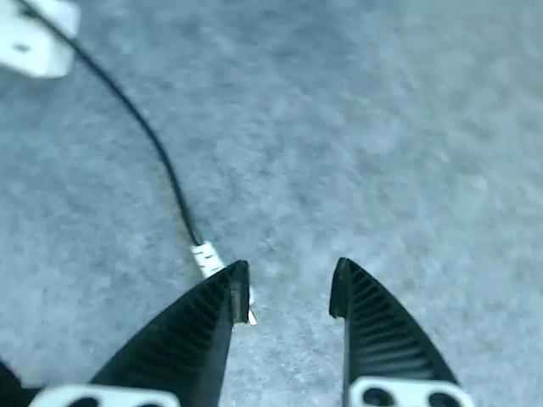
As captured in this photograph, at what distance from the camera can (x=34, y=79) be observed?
157mm

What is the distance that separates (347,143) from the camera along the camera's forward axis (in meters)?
0.18

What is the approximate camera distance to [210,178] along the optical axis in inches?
6.91

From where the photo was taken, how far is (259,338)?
208 mm

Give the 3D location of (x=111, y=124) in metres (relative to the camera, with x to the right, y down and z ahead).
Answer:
(-0.072, -0.034, 0.164)

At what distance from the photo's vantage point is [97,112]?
0.533 feet

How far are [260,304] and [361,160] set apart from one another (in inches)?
3.54

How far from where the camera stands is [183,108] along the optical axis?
16.5 centimetres

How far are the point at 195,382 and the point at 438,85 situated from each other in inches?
6.24

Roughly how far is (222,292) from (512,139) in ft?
0.53

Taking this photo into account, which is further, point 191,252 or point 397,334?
point 191,252

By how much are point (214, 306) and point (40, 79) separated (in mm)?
124

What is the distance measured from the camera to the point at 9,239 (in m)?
0.18

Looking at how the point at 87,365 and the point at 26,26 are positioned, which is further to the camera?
the point at 87,365

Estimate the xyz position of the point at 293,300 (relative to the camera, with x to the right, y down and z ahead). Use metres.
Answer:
(0.007, 0.051, 0.201)

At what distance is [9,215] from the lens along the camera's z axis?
176 mm

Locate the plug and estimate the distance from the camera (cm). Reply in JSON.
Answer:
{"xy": [205, 257], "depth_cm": 18.8}

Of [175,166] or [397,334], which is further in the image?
[175,166]
